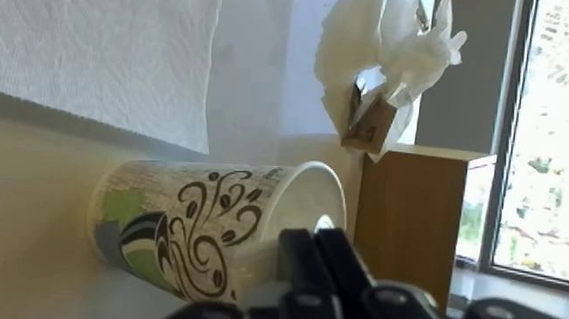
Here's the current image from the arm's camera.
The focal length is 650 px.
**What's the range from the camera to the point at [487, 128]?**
294.6 centimeters

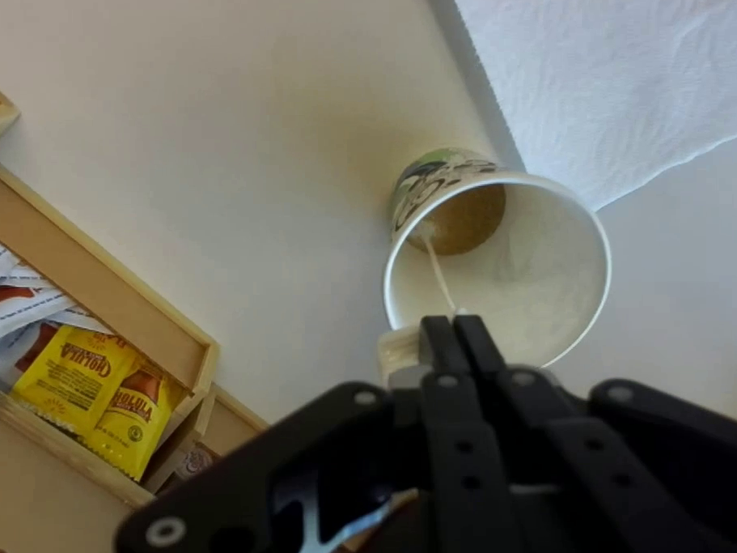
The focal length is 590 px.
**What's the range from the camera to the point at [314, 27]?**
29.6 centimeters

